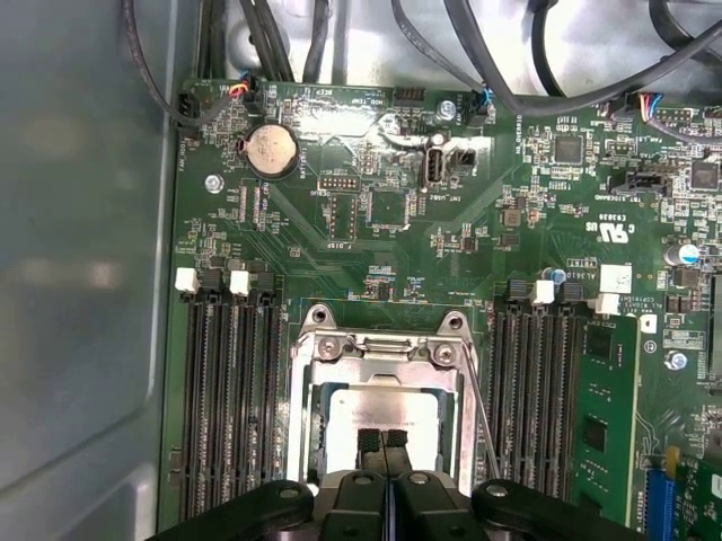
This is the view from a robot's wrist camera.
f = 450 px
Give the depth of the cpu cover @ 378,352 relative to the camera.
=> approx. 17.8 cm
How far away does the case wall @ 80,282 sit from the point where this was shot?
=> approx. 12.9 cm
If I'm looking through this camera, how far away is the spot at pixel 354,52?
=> approx. 20.0 cm
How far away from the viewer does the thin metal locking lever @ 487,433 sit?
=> approx. 18.2 cm
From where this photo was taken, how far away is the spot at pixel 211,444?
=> approx. 18.2 cm
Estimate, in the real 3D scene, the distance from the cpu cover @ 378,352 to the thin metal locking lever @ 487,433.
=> approx. 5.7 cm
